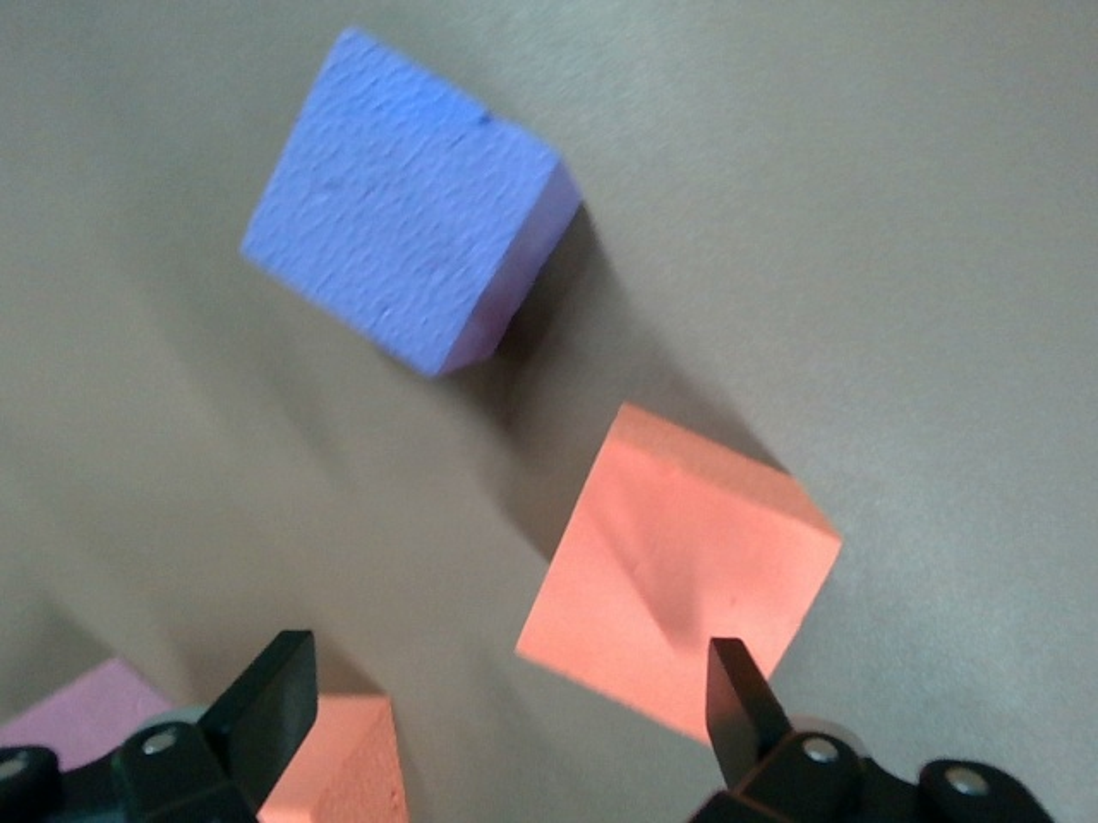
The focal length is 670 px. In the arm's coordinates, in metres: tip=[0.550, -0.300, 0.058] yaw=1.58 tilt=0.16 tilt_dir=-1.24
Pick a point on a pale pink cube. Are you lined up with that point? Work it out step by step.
Pale pink cube: at (95, 703)
Going straight down, the gripper lands at: (517, 659)
Gap right in the picture ~ -0.168 m
Gap up in the picture ~ -0.049 m
Picture right, in the arm's axes = (cos(yaw), sin(yaw)) = (cos(1.58), sin(1.58)) = (-0.009, 1.000)
Picture up, in the arm's axes = (-sin(yaw), cos(yaw)) = (-1.000, -0.009)
Move = gap right * picture right + gap up * picture up = -0.168 * (-0.009, 1.000) + (-0.049) * (-1.000, -0.009) = (0.051, -0.168) m
Goal = tip + move = (0.550, -0.300) + (0.051, -0.168) = (0.601, -0.468) m
Distance to move = sqrt(0.051**2 + (-0.168)**2) = 0.176 m
Lined up (within 0.02 m)? 0.176 >= 0.02, so no
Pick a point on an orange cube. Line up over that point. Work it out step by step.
Orange cube: at (678, 566)
Going straight down, the gripper lands at: (517, 659)
Gap right in the picture ~ 0.041 m
Gap up in the picture ~ 0.027 m
Picture right, in the arm's axes = (cos(yaw), sin(yaw)) = (cos(1.58), sin(1.58)) = (-0.009, 1.000)
Picture up, in the arm's axes = (-sin(yaw), cos(yaw)) = (-1.000, -0.009)
Move = gap right * picture right + gap up * picture up = 0.041 * (-0.009, 1.000) + 0.027 * (-1.000, -0.009) = (-0.027, 0.041) m
Goal = tip + move = (0.550, -0.300) + (-0.027, 0.041) = (0.523, -0.259) m
Distance to move = sqrt((-0.027)**2 + 0.041**2) = 0.049 m
Lined up before moving (within 0.02 m)? 0.049 >= 0.02, so no
